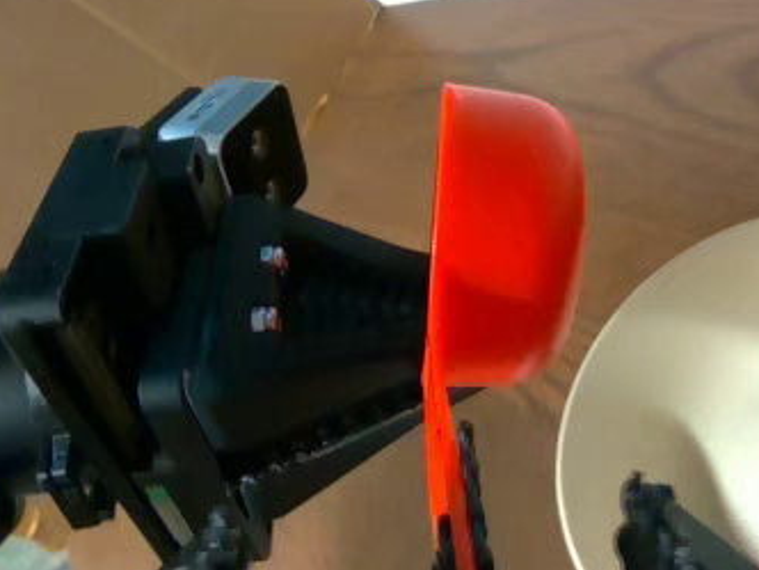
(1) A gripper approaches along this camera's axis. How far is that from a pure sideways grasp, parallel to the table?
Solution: 31 degrees
